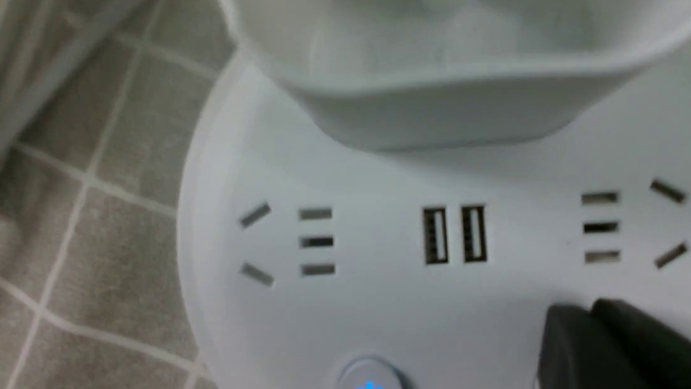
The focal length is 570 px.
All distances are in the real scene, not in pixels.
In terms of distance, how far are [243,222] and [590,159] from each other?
78mm

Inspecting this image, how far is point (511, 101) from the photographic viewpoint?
83 mm

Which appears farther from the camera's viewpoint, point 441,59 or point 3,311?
point 3,311

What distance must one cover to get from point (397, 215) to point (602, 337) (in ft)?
0.160

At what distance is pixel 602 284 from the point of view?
0.120 m

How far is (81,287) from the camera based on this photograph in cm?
16.2

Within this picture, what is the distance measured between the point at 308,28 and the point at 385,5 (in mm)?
18

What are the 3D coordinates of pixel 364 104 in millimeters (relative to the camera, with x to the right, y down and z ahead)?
(3, -13, 79)

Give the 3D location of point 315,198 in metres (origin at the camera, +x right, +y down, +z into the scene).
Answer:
(-0.007, 0.001, 0.128)

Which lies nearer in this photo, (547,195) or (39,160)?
(547,195)

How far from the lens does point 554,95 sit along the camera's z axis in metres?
0.081

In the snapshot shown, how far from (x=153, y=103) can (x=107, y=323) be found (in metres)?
0.062

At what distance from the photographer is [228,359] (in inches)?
5.16

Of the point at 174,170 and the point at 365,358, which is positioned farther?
the point at 174,170

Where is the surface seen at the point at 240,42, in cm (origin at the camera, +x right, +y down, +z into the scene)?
(-1.4, -2.0, 7.6)

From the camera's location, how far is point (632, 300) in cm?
11.9

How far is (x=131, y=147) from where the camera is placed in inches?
6.33

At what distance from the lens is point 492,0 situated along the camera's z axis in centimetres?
12.6

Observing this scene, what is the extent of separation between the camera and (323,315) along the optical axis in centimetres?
12.7

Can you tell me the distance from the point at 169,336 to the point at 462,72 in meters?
0.121

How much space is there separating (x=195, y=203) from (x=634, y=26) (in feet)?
0.325
